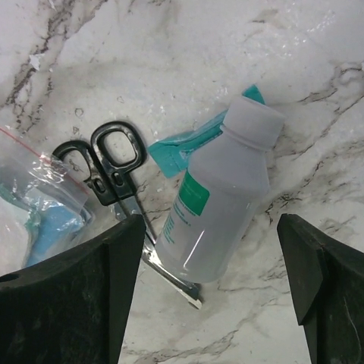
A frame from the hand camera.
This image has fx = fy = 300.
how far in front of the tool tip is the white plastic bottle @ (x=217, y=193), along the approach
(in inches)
approx. 0.3 inches
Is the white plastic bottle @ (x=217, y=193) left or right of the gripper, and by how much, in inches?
0.1 inches right
